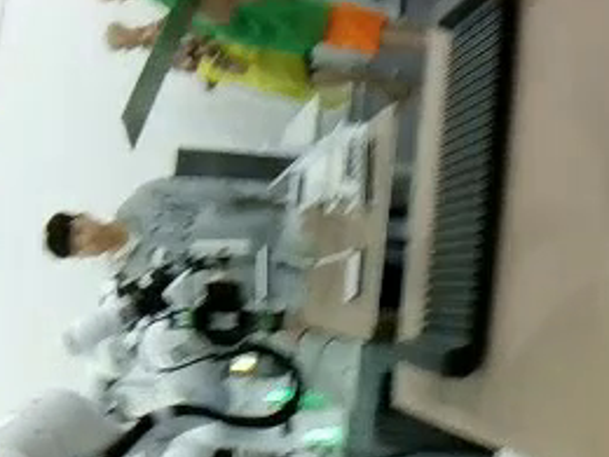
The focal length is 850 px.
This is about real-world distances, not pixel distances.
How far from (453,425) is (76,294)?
455.3cm

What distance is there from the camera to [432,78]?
1.235 m

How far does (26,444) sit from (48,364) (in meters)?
4.426

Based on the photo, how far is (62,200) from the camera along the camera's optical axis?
5200 mm

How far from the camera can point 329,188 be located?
2.604 m

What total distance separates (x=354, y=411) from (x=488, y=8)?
136.9 cm

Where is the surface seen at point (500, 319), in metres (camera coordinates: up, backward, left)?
(-0.095, -0.881, -0.209)

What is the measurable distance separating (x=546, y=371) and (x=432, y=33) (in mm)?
644

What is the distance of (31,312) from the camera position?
516.8 cm

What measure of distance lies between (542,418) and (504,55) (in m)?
0.415

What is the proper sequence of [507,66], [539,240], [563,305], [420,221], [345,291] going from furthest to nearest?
[345,291]
[420,221]
[507,66]
[539,240]
[563,305]

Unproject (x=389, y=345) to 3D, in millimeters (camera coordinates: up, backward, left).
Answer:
(-294, -2108, -216)

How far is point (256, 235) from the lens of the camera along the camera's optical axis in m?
3.396

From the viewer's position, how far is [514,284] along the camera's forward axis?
0.860 m

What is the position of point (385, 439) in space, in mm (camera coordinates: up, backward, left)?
(-558, -2185, -216)

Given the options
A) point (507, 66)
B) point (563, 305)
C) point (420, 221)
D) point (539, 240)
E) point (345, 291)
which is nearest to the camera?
point (563, 305)

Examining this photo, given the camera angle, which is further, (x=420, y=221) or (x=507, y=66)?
(x=420, y=221)

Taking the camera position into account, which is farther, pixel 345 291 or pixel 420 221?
pixel 345 291

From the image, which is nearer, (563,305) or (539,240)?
(563,305)

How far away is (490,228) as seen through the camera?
36.04 inches

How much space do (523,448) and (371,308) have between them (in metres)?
1.261

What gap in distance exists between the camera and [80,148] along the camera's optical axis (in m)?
5.215

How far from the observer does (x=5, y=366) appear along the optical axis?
5.135 meters
